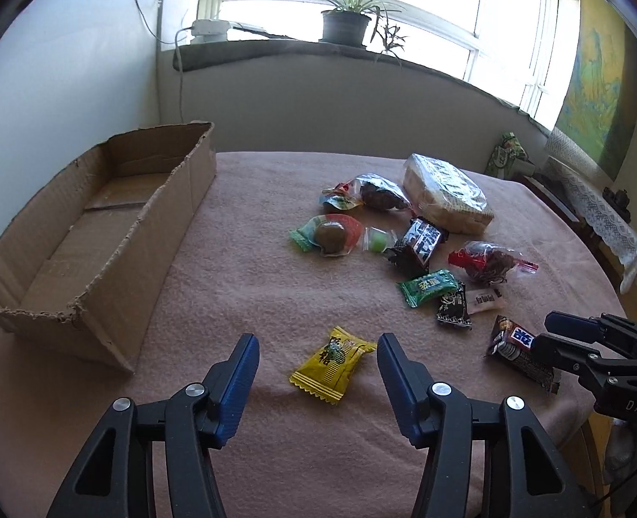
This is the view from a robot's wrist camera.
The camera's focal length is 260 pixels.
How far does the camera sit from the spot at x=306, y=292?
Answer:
17.3 cm, roughly.
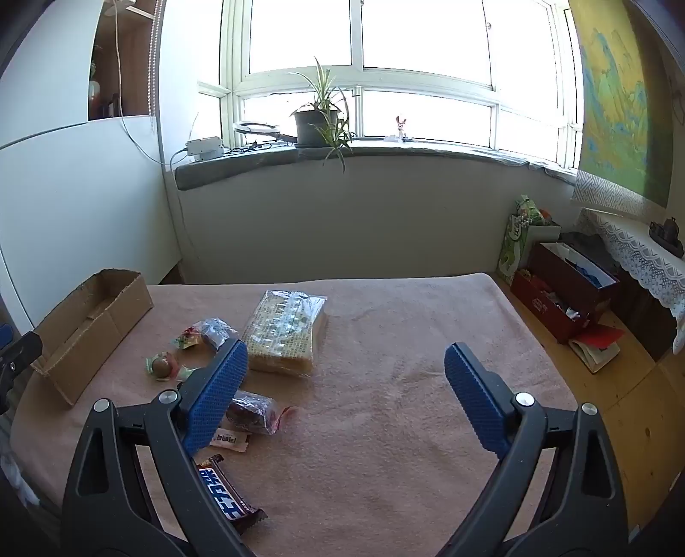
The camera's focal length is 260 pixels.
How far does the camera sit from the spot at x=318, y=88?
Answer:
66.0 cm, roughly.
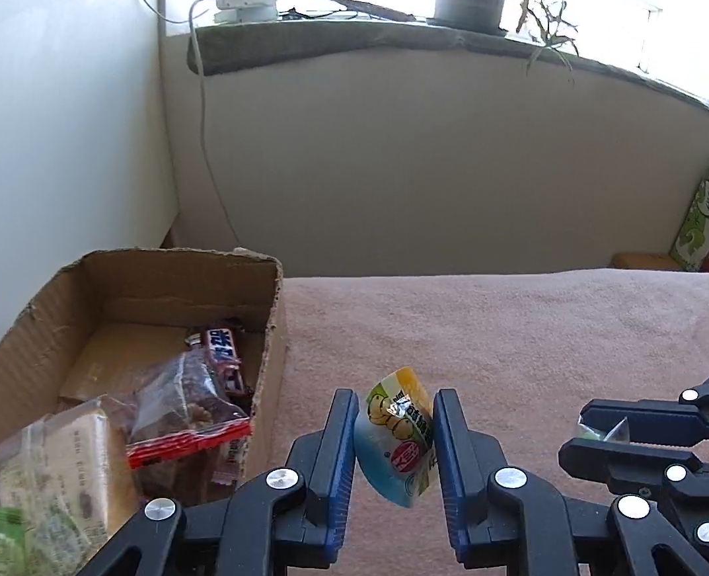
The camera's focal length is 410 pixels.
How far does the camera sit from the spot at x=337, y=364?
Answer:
25.9 cm, roughly.
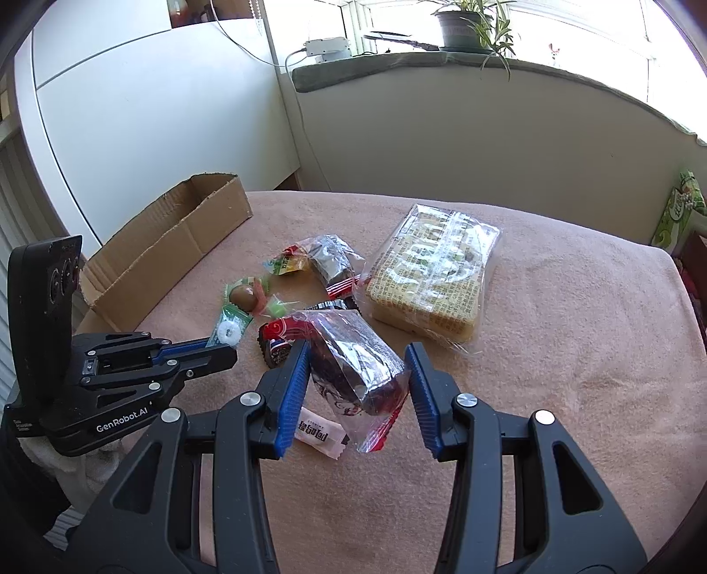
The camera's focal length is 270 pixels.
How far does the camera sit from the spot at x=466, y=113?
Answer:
51.1 cm, roughly.
